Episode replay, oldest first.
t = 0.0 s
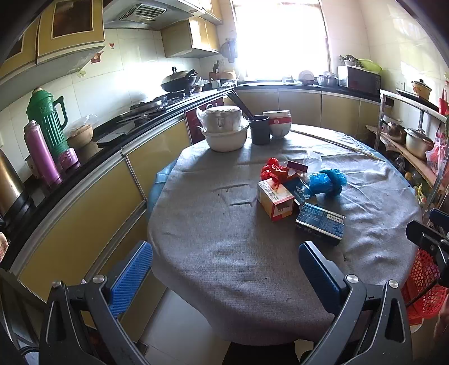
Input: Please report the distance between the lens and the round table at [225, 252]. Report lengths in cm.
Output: 29.8 cm
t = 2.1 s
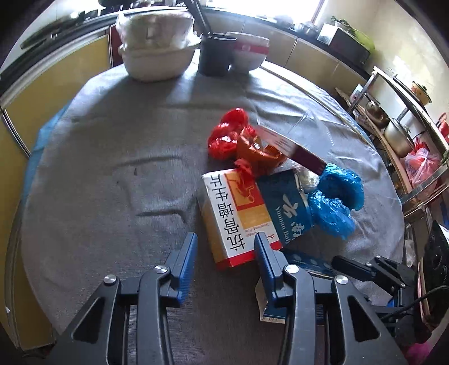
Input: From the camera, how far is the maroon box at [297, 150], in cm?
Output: 13.5 cm
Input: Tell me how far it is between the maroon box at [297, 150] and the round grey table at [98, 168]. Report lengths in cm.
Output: 22.5 cm
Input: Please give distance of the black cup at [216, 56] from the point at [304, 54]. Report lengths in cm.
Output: 124.4 cm
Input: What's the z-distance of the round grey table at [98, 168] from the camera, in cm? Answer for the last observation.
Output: 17.4 cm
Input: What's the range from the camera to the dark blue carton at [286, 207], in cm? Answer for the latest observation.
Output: 15.7 cm
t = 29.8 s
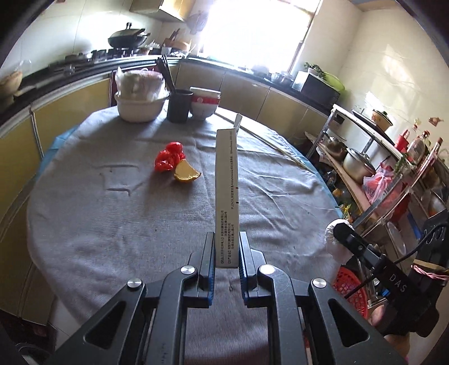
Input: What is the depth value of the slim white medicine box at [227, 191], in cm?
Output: 11.4 cm
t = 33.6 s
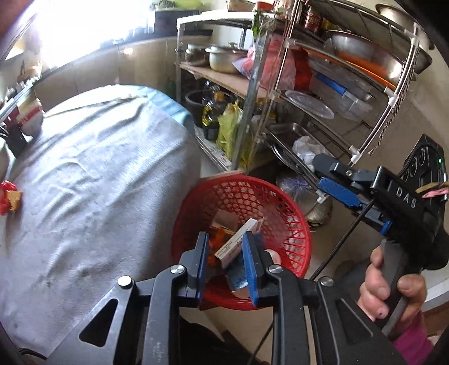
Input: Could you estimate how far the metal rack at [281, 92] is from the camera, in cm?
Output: 46.1 cm
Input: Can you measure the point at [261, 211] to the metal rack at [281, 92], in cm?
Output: 38.0 cm
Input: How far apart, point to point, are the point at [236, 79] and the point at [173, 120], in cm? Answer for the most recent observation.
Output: 47.8 cm
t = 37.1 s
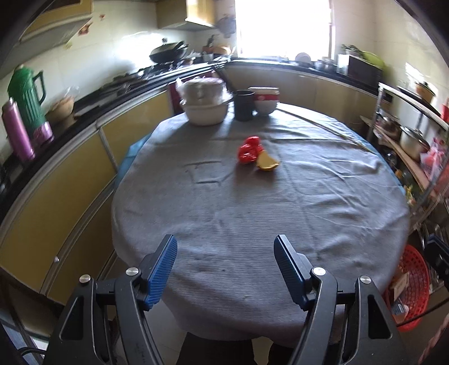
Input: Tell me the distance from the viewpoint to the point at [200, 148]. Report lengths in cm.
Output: 45.9 cm
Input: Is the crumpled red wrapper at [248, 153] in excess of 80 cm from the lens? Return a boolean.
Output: false
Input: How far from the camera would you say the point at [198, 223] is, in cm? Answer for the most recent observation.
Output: 29.1 cm
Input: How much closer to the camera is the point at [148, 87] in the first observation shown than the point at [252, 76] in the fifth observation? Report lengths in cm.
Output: 17.6 cm
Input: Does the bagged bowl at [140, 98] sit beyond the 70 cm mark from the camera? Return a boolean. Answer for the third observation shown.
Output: false
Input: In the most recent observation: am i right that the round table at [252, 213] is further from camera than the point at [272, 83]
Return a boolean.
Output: false
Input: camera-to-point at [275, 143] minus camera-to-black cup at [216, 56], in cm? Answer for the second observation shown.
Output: -14.4 cm
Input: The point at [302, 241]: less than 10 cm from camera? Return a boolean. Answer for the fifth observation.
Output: false
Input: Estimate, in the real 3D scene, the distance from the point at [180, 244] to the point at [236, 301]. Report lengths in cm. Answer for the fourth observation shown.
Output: 11.8 cm
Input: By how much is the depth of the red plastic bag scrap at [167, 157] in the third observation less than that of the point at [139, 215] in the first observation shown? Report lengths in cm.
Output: 26.8 cm
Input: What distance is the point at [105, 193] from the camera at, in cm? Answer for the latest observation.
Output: 51.2 cm
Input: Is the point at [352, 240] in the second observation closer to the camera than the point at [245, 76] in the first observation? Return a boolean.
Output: true
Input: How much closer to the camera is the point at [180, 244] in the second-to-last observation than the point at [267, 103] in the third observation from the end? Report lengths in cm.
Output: 117.5 cm
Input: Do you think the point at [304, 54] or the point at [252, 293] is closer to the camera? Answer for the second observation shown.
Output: the point at [252, 293]
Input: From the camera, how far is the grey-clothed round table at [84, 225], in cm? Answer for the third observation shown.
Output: 20.7 cm
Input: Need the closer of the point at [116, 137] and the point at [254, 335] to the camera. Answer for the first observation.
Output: the point at [254, 335]
